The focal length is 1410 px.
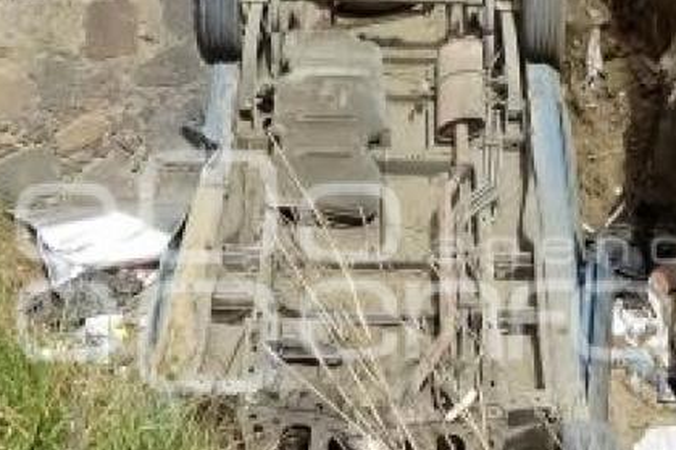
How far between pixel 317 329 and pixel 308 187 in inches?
33.0

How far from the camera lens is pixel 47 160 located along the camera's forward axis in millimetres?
7306

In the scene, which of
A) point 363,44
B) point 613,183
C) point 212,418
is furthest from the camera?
point 613,183

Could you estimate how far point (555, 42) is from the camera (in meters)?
5.88

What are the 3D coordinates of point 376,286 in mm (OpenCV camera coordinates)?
(131, 208, 4766)

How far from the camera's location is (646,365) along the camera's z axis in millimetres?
5603

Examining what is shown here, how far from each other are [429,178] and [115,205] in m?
2.36

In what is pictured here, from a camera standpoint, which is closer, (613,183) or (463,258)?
(463,258)

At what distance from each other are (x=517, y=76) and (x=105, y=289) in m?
2.00

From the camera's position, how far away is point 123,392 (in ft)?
11.6

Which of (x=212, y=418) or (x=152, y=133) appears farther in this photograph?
(x=152, y=133)

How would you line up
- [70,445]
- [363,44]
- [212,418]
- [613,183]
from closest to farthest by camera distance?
[70,445], [212,418], [363,44], [613,183]

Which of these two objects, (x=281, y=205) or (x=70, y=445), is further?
(x=281, y=205)

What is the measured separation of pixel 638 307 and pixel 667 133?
105 centimetres

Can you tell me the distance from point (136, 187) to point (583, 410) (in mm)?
3784

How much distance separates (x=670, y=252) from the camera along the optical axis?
645cm

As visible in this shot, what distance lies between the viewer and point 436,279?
477 centimetres

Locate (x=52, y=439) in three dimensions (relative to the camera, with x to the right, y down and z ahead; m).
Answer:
(-0.67, 0.51, 3.39)

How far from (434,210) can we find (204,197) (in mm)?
837

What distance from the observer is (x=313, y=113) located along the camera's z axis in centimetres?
537

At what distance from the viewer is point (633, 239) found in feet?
21.6

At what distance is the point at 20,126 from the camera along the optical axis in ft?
23.7

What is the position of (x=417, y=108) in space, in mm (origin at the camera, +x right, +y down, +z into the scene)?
(322, -472, 5732)
